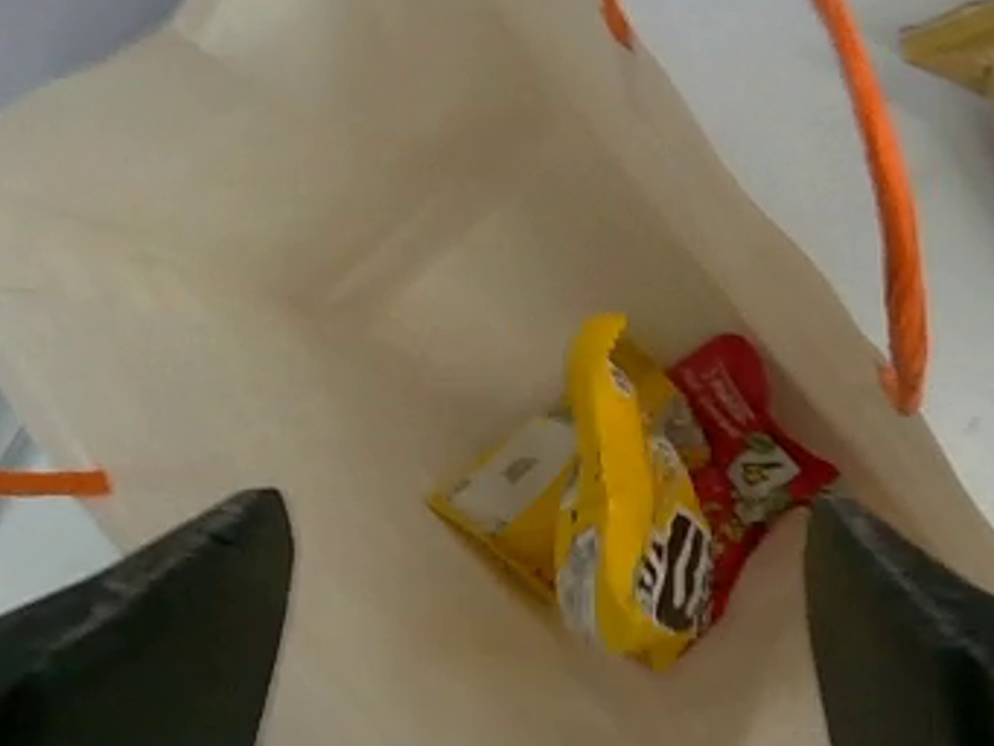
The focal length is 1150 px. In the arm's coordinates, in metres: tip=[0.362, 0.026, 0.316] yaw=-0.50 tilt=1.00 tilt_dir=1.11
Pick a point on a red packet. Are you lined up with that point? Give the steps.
Red packet: pixel (753, 447)
Where the gripper would land, going straight down: (625, 524)
Offset right in the image ≈ 0.046 m
Offset up in the image ≈ 0.026 m
Image right, in the arm's axes = (cos(yaw), sin(yaw)) = (cos(-0.50), sin(-0.50)) = (0.878, -0.479)
Image up, in the arm's axes = (-sin(yaw), cos(yaw)) = (0.479, 0.878)
Move = offset right × image right + offset up × image up = 0.046 × (0.878, -0.479) + 0.026 × (0.479, 0.878) = (0.053, 0.001) m
New position = tip + move = (0.362, 0.026) + (0.053, 0.001) = (0.415, 0.027) m
Length of the move = √(0.053² + 0.001²) = 0.053 m
Lined up (within 0.02 m)? 0.053 ≥ 0.02, so no
